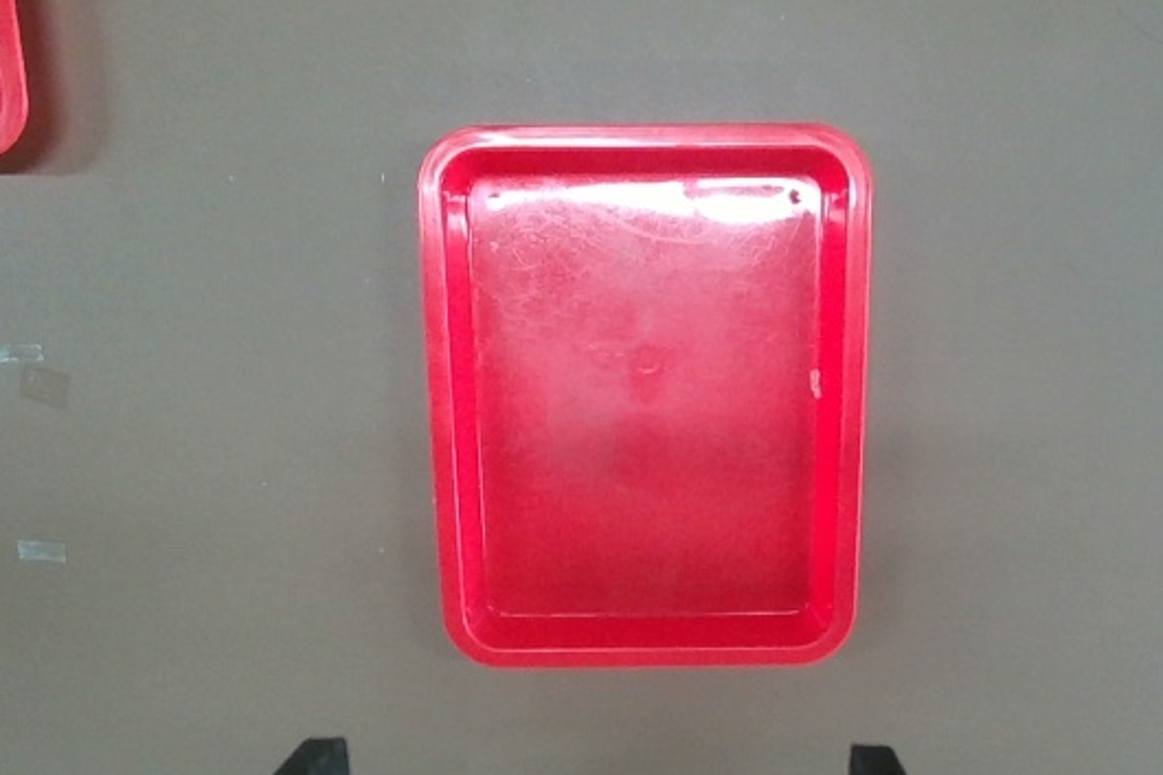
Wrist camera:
**Can you tell how far the tray is from the camera?**
Approx. 54.4 cm

**Not the length, the width: how wide is the tray?**
Approx. 26.6 cm

